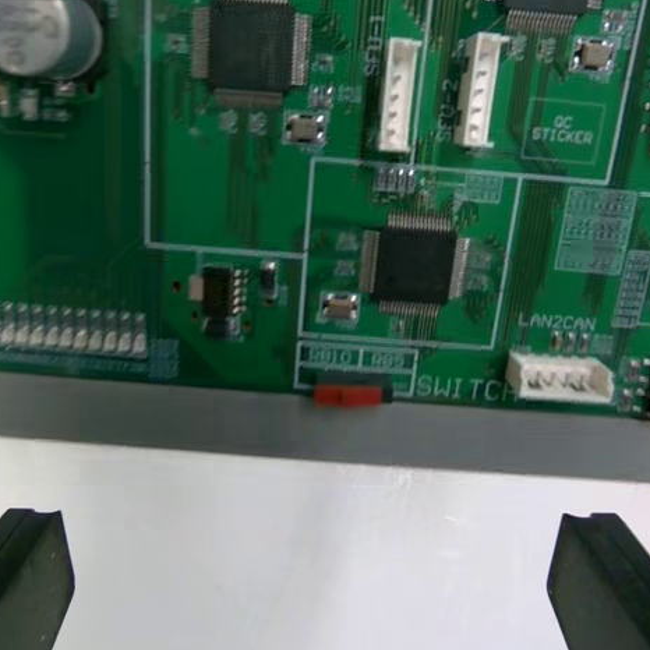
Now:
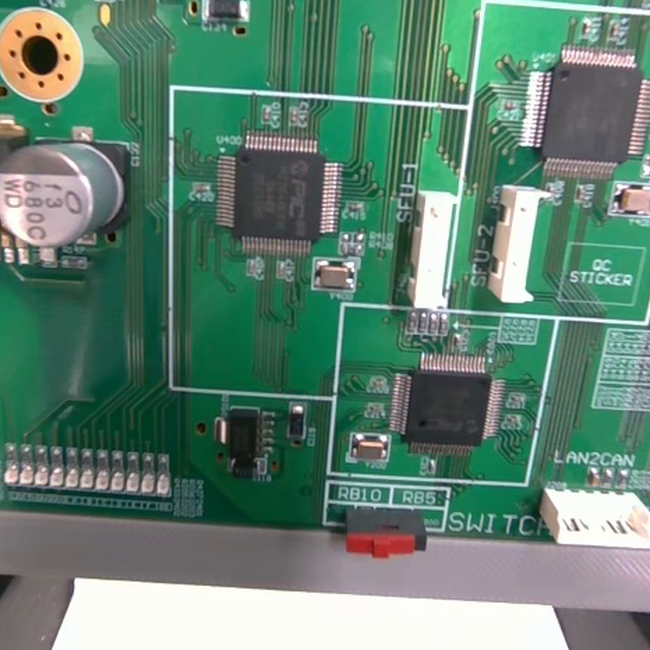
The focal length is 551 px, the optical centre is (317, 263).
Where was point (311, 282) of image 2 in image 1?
[282, 136]
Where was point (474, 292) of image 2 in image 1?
[440, 147]
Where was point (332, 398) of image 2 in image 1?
[303, 255]
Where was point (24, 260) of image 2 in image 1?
[6, 112]
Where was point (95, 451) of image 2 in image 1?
[74, 309]
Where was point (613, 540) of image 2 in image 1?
[574, 397]
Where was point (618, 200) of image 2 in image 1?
[578, 55]
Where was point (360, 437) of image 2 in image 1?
[330, 296]
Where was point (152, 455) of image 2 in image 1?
[129, 313]
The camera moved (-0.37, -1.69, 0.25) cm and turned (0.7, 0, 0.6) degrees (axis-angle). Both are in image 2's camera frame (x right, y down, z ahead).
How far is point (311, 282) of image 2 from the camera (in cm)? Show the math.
In image 1: (282, 136)
Lens distortion: small
Corrected for the turn = (282, 136) rotated by (-0.7, 0, -0.6) degrees = (281, 143)
Shift in y = 143 - 282 = -139 px
Pixels from centre = 143 - 263 = -120 px
Depth = (focal length × move down - pixels from centre × move ahead) / shift = (551 × (-1.69) - (-120) × 0.25) / (-139) = (-931.19 - (-30)) / (-139) = -901.19 / (-139) = 6.5 cm
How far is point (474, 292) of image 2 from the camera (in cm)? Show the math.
In image 1: (440, 147)
Lens distortion: small
Corrected for the turn = (440, 147) rotated by (-0.7, 0, -0.6) degrees = (439, 153)
Shift in y = 153 - 292 = -139 px
Pixels from centre = 153 - 263 = -110 px
Depth = (focal length × move down - pixels from centre × move ahead) / shift = (551 × (-1.69) - (-110) × 0.25) / (-139) = (-931.19 - (-27.5)) / (-139) = -903.69 / (-139) = 6.5 cm
